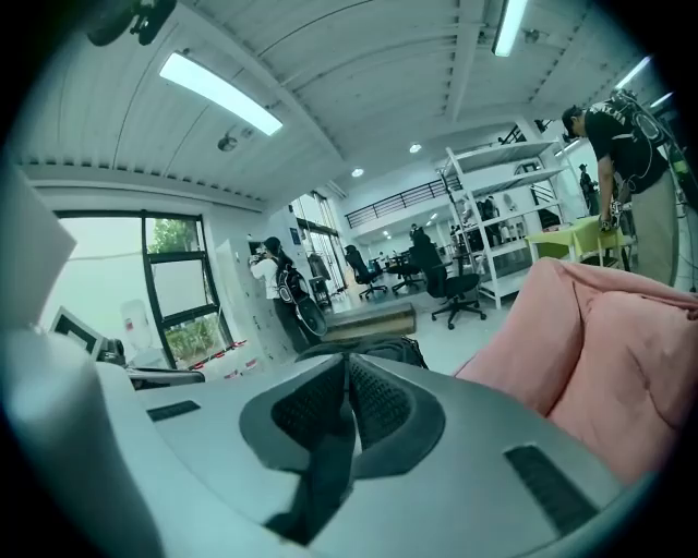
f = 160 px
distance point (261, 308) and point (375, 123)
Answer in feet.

10.3 feet or so.

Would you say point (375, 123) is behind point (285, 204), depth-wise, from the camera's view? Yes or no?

No.

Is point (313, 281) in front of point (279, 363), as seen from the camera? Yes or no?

No.

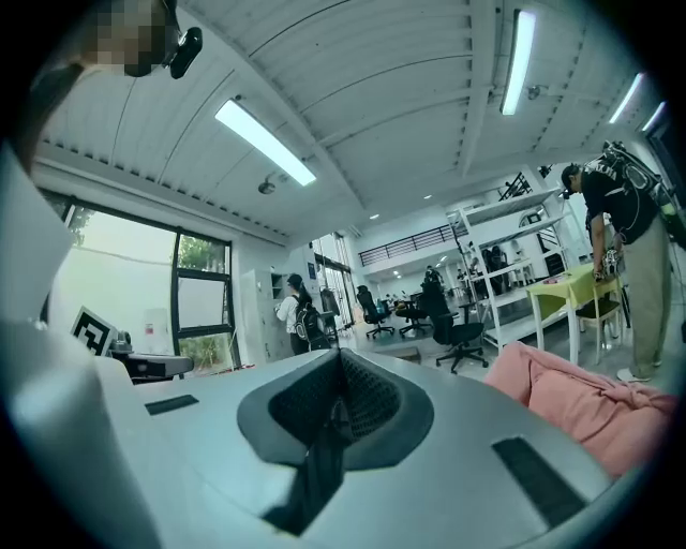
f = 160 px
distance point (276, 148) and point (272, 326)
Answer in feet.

7.2 feet or so.

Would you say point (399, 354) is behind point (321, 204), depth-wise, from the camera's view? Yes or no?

No.

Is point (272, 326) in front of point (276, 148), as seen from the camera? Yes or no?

No.

